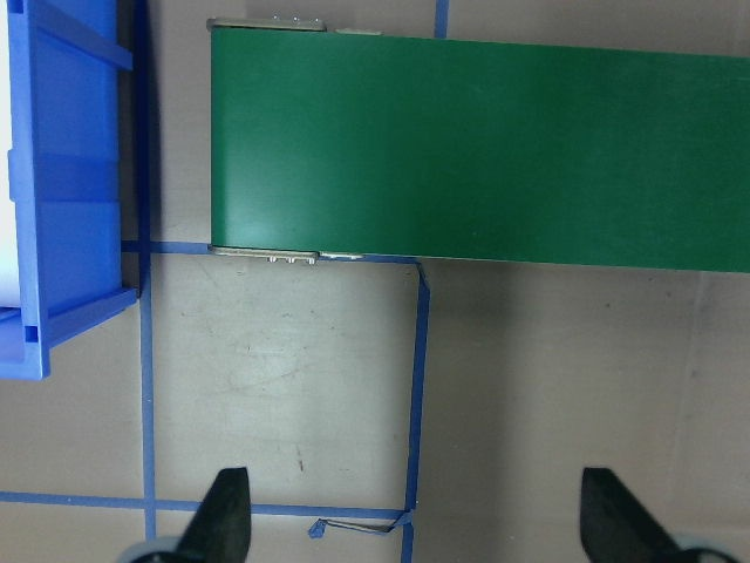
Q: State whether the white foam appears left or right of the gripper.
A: Left.
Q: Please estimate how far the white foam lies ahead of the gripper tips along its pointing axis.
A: 27.9 centimeters.
